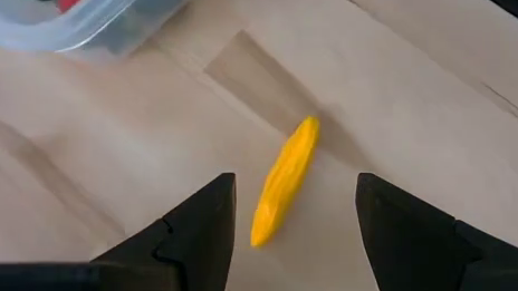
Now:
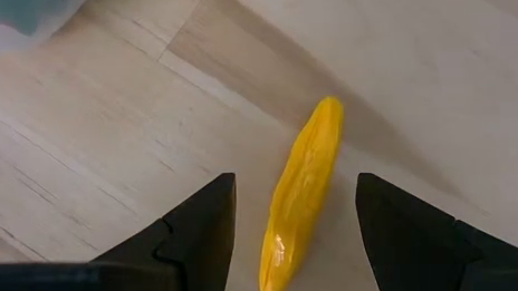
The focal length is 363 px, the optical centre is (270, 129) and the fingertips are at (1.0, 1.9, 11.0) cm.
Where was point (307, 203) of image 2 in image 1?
[288, 185]
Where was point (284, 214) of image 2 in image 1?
[271, 190]
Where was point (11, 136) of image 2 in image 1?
[94, 120]
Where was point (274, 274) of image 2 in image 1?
[261, 228]
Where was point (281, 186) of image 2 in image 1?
[272, 173]
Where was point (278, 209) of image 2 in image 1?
[268, 186]
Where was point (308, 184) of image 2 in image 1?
[289, 173]
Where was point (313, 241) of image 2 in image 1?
[290, 210]
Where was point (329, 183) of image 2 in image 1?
[305, 174]
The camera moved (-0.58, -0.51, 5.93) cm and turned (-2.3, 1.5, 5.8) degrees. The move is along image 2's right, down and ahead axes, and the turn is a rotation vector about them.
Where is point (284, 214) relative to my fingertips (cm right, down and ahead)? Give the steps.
In image 1: (271, 190)
Lens distortion: small
Corrected for the turn = (271, 190) rotated by (2.3, -1.5, -5.8) degrees = (267, 175)
Disparity in y = 175 - 214 = -39 px
Pixels from centre = 175 - 129 = 46 px
Depth = (focal length × move down - pixels from centre × move ahead) / disparity = (363 × (-0.51) - 46 × 5.93) / (-39) = (-185.13 - 272.78) / (-39) = -457.91 / (-39) = 11.7 cm
Right of the camera = (x - centre x) × depth / focal length = (284 - 270) × 11.7 / 363 = 0.5 cm
Down from the camera = (y - centre y) × depth / focal length = (214 - 129) × 11.7 / 363 = 2.7 cm
Offset = (right, down, depth) - fingertips = (0.5, 2.7, 11.7) - (1.0, 1.9, 11.0) = (-0.5, 0.8, 0.7) cm
Between the fingers? maybe
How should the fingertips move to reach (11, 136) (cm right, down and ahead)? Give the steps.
In image 1: (94, 120)
Lens distortion: small
Corrected for the turn = (94, 120) rotated by (2.3, -1.5, -5.8) degrees = (81, 124)
Disparity in x = 81 - 11 = 70 px
Pixels from centre = 81 - 270 = -189 px
Depth = (focal length × move right - pixels from centre × move ahead) / disparity = (363 × (-0.58) - (-189) × 5.93) / 70 = (-210.54 - (-1120.77)) / 70 = 910.23 / 70 = 13.0 cm
Right of the camera = (x - centre x) × depth / focal length = (11 - 270) × 13.0 / 363 = -9.3 cm
Down from the camera = (y - centre y) × depth / focal length = (136 - 129) × 13.0 / 363 = 0.3 cm
Offset = (right, down, depth) - fingertips = (-9.3, 0.3, 13.0) - (1.0, 1.9, 11.0) = (-10.3, -1.6, 2.0) cm
Between the fingers? no
